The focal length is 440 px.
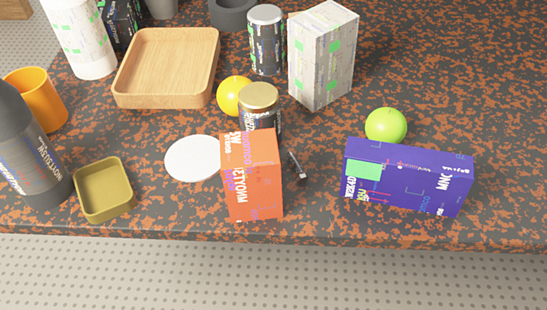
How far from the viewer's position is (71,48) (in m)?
0.826

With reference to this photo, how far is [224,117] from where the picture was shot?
79.2 cm

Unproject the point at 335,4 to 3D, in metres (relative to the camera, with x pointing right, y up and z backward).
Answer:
(0.104, 0.251, -0.733)

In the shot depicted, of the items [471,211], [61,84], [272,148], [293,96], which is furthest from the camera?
[61,84]

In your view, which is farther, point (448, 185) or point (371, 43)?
point (371, 43)

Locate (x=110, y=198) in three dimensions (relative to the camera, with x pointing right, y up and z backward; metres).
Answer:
(-0.252, -0.067, -0.679)

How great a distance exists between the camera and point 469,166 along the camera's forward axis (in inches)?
22.74

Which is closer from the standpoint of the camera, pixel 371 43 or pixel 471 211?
pixel 471 211

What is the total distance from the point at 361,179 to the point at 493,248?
0.209 meters

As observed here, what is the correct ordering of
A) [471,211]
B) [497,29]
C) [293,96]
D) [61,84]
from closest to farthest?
[471,211], [293,96], [61,84], [497,29]

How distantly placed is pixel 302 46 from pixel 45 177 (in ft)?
1.436

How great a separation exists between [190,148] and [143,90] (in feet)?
0.636

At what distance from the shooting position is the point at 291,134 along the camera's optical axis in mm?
759

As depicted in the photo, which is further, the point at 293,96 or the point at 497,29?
the point at 497,29

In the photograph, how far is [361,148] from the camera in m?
0.607

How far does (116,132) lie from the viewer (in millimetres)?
779

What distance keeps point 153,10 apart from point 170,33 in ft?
0.356

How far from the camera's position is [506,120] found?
75.9 cm

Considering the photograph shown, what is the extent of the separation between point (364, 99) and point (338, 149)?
0.135 m

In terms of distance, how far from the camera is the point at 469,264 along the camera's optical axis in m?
1.424

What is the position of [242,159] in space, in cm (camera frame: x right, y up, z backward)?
(-4.0, -0.6, -56.1)

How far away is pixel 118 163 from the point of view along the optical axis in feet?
2.354

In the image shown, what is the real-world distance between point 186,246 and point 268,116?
38.19 inches
